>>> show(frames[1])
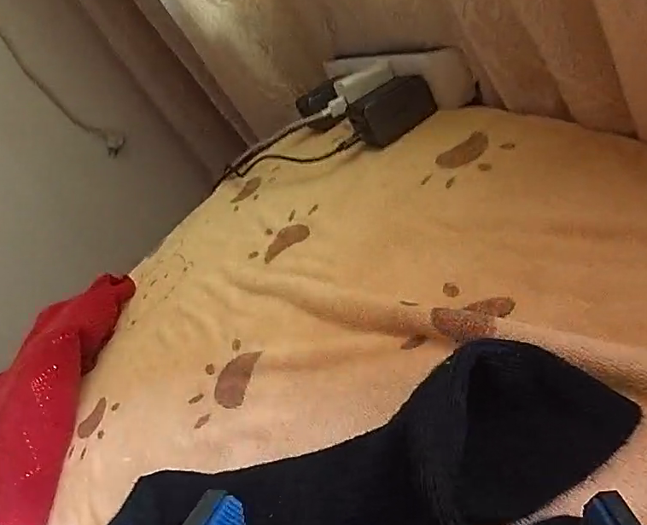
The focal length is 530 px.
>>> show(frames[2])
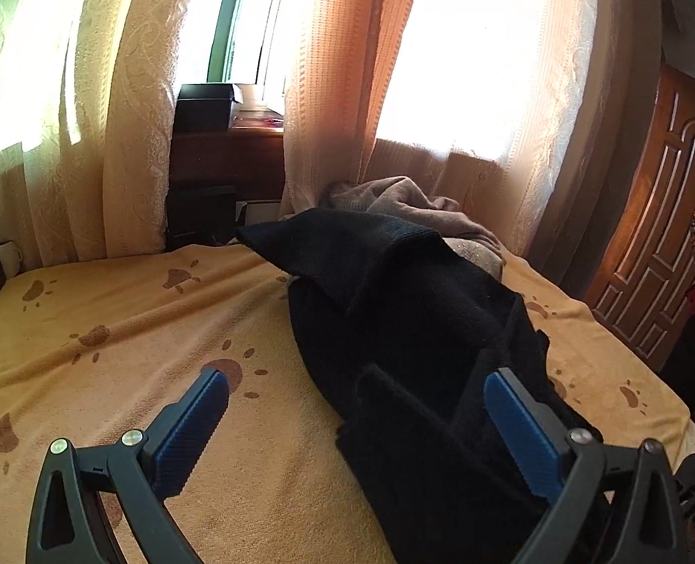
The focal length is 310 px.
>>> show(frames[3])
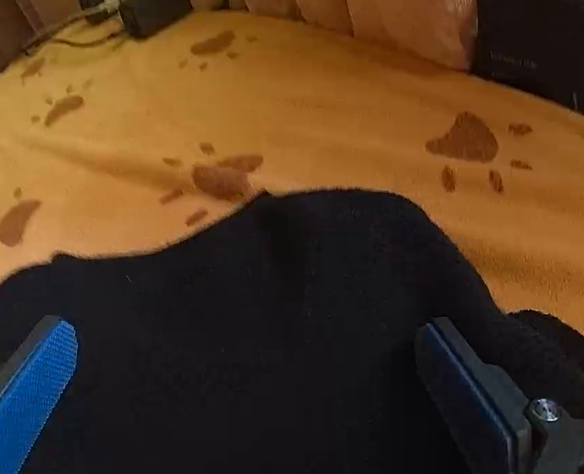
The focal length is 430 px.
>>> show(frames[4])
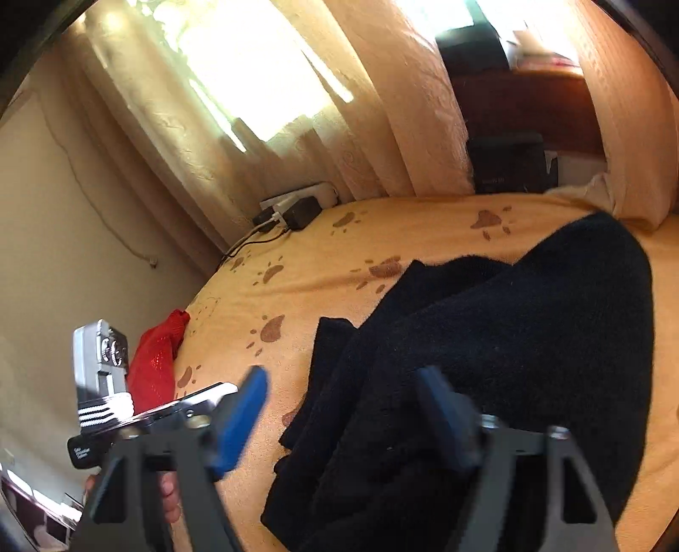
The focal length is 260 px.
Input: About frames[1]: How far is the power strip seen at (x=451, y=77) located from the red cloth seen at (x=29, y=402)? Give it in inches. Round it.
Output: It's about 17 inches.
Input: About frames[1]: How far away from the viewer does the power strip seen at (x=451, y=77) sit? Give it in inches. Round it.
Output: The camera is 16 inches from the power strip seen at (x=451, y=77).
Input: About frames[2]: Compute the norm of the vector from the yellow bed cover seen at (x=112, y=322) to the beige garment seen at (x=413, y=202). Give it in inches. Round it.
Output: Somewhere around 16 inches.
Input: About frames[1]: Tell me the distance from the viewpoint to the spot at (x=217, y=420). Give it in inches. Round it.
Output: Estimated at 12 inches.
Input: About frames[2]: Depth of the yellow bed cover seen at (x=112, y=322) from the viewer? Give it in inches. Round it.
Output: 10 inches or so.
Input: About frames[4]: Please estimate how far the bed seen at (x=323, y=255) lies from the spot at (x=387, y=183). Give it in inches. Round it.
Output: approx 6 inches
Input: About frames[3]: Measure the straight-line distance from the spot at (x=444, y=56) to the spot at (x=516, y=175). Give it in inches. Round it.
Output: Roughly 3 inches.
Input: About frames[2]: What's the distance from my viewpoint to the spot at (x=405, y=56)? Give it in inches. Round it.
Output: Maybe 14 inches.
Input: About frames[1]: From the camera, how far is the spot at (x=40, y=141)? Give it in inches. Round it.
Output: Its depth is about 39 inches.
